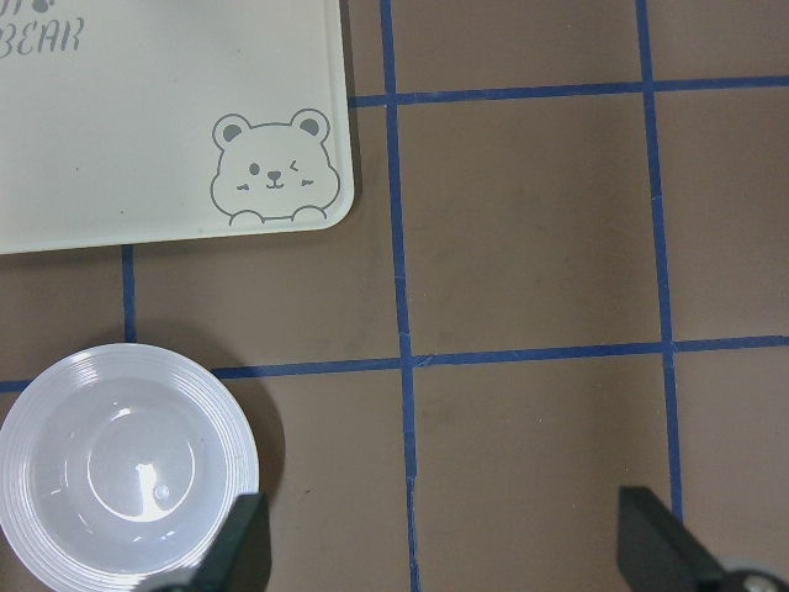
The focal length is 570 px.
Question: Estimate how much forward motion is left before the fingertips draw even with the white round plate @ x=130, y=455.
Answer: roughly 33.8cm

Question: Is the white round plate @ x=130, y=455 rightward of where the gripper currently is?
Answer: no

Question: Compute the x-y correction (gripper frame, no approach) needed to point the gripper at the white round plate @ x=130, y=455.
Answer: 25.1cm left and 11.5cm down

